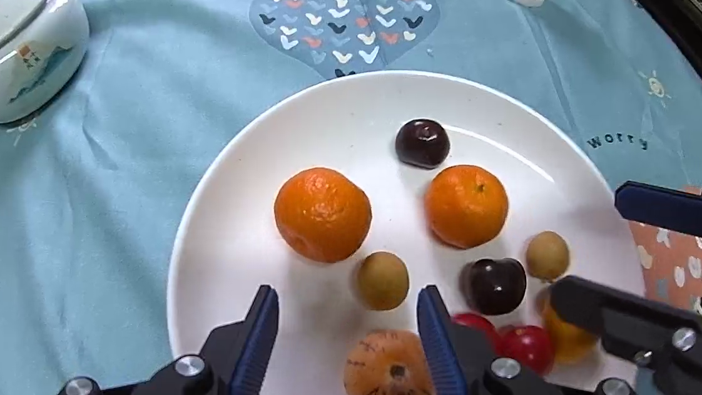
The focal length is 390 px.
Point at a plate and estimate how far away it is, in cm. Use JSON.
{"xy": [221, 206], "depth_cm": 18.8}
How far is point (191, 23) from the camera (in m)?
0.29
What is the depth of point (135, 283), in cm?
18.7
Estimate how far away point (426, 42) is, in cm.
29.7
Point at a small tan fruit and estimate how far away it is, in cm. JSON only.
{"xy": [382, 279], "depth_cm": 17.3}
